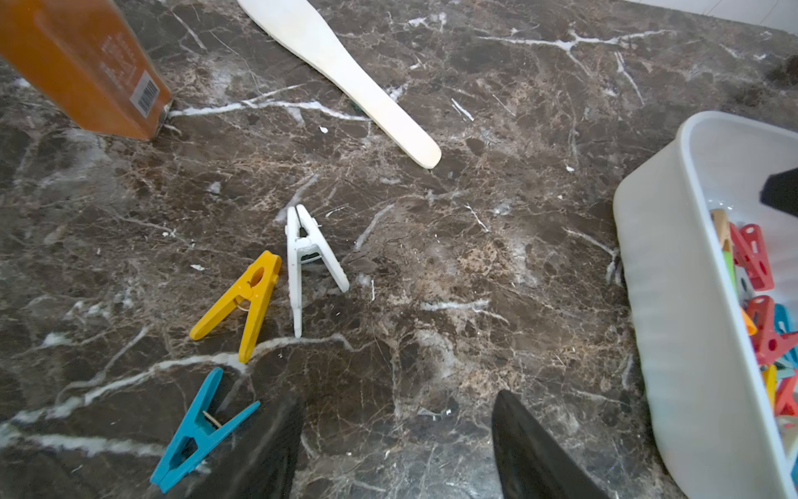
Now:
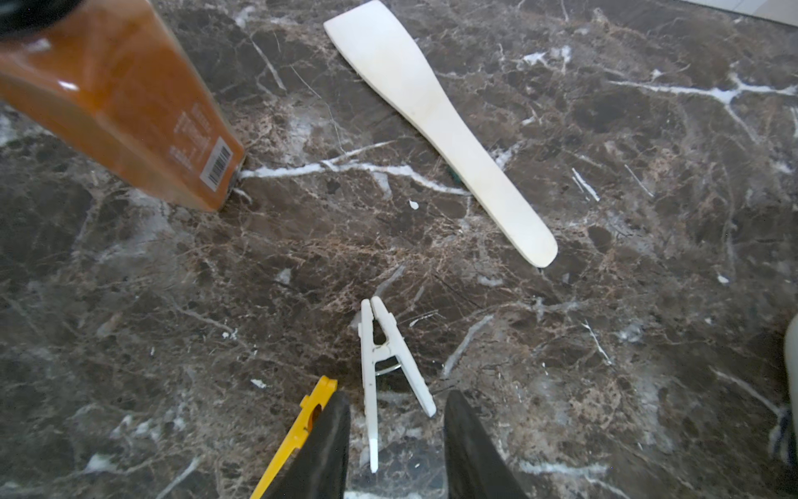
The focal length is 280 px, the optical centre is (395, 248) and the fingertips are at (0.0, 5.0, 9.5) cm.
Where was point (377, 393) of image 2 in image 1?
[301, 267]
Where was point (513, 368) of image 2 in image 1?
[412, 239]
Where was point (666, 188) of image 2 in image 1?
[525, 109]
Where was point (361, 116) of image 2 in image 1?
[275, 66]
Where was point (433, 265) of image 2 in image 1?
[343, 172]
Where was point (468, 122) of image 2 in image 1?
[365, 68]
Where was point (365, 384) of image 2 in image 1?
[289, 264]
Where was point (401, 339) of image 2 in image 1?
[319, 233]
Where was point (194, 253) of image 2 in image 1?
[131, 175]
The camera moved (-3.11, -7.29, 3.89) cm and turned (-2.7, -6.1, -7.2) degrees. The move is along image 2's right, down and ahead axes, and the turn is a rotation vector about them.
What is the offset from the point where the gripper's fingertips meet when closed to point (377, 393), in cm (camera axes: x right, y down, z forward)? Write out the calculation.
In image 1: (301, 267)
Lens distortion: small
Without the rotation = (301, 267) rotated by (2.7, 6.1, 7.2) degrees = (332, 244)
Disparity in y = 244 - 393 = -149 px
Pixels from centre = 244 - 248 = -4 px
Depth = (focal length × move down - pixels from centre × move ahead) / disparity = (280 × (-7.29) - (-4) × 3.89) / (-149) = (-2041.2 - (-15.56)) / (-149) = -2025.64 / (-149) = 13.6 cm
Right of the camera ≈ -0.9 cm
Down from the camera ≈ 6.6 cm
Offset = (right, down, depth) - fingertips = (-0.9, 6.6, 13.6) - (0.0, 5.0, 9.5) = (-0.9, 1.6, 4.1) cm
Between the fingers? no
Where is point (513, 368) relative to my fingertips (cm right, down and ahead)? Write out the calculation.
In image 1: (412, 239)
Lens distortion: small
Without the rotation = (412, 239) rotated by (2.7, 6.1, 7.2) degrees = (444, 230)
Disparity in y = 230 - 368 = -138 px
Pixels from centre = 230 - 248 = -18 px
Depth = (focal length × move down - pixels from centre × move ahead) / disparity = (280 × (-7.29) - (-18) × 3.89) / (-138) = (-2041.2 - (-70.02)) / (-138) = -1971.18 / (-138) = 14.3 cm
Right of the camera ≈ 6.1 cm
Down from the camera ≈ 5.7 cm
Offset = (right, down, depth) - fingertips = (6.1, 5.7, 14.3) - (0.0, 5.0, 9.5) = (6.1, 0.7, 4.8) cm
Between the fingers? no
